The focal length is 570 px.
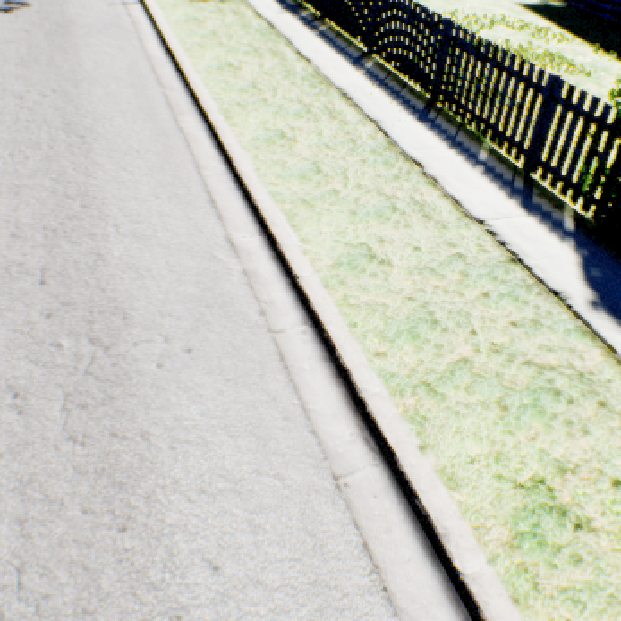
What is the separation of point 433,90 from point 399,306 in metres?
5.42

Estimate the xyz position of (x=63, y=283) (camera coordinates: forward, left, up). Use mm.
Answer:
(4826, 1868, 240)

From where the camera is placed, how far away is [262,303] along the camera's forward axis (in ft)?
15.7

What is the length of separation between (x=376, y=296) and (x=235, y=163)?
2.63 metres

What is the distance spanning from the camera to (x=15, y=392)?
13.1 feet

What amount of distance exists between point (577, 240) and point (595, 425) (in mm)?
2541

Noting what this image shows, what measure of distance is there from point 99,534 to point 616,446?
123 inches

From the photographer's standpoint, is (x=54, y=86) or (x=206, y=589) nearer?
(x=206, y=589)

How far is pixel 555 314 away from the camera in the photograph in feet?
15.3

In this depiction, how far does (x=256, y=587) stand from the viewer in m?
3.08

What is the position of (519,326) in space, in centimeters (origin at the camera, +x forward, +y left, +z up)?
(451, -173, -13)

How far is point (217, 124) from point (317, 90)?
2.05 meters

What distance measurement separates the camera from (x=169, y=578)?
3.11 metres

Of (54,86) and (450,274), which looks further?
(54,86)

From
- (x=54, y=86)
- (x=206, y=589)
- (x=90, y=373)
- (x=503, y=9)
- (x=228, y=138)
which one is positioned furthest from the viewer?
(x=503, y=9)

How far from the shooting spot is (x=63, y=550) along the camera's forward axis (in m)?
3.22

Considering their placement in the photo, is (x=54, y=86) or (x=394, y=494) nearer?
(x=394, y=494)

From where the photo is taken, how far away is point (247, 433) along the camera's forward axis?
12.4ft

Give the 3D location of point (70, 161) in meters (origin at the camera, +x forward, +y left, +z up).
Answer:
(6.37, 2.45, 1.59)

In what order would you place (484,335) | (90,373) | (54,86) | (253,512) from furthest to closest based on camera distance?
(54,86) → (484,335) → (90,373) → (253,512)

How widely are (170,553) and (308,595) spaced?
738 mm

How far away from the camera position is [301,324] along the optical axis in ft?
15.1

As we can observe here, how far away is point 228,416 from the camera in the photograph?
3889 millimetres
